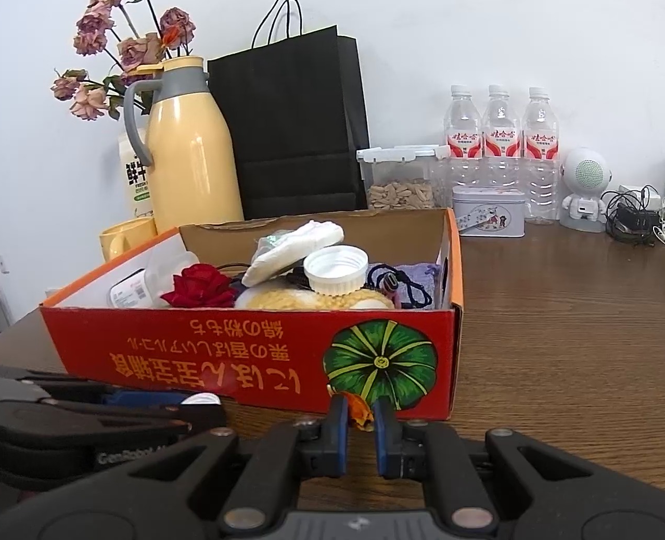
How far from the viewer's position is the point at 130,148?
0.60 m

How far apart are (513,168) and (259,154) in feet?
1.32

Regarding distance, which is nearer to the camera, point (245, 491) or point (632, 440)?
point (245, 491)

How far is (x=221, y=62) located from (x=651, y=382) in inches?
27.88

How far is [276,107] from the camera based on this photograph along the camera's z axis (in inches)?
22.47

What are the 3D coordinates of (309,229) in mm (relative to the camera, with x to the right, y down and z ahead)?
(-15, -27, 251)

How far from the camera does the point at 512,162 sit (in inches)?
21.12

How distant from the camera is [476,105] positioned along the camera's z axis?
1.846 feet

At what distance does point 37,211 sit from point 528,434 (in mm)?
1428

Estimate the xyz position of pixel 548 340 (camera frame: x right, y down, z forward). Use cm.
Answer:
(16.1, 5.0, 25.5)

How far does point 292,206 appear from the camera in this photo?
0.61 metres

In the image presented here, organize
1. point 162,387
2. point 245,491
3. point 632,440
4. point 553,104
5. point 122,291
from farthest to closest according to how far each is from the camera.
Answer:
point 553,104 → point 122,291 → point 162,387 → point 632,440 → point 245,491

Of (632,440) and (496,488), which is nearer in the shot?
(496,488)

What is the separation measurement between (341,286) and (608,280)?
0.31 m

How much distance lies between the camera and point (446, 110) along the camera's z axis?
0.59 m

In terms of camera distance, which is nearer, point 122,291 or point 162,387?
point 162,387

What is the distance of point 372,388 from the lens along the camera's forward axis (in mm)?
196

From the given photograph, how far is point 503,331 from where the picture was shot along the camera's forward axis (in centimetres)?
27.6

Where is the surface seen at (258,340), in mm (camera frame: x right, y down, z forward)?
(-40, 37, 201)

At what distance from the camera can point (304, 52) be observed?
519 millimetres

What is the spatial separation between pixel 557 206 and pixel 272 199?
467 millimetres

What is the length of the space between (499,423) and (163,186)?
0.50m

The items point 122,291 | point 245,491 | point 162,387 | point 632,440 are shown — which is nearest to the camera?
point 245,491
